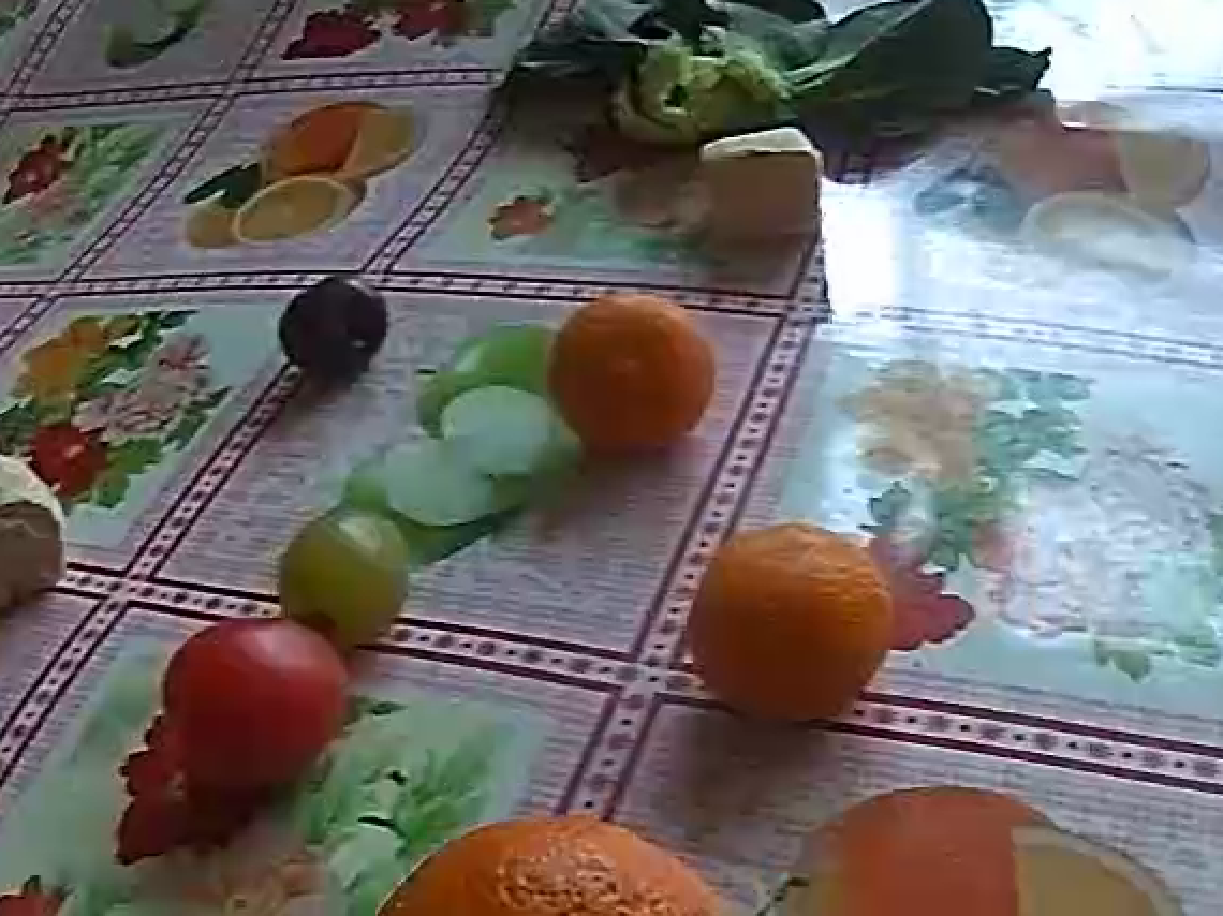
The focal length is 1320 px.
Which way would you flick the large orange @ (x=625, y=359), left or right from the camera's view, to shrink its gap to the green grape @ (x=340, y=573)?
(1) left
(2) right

(1) left

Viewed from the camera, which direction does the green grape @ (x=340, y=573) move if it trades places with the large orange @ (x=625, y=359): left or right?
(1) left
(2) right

(2) right

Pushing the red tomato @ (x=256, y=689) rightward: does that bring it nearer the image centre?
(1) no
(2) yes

(2) yes

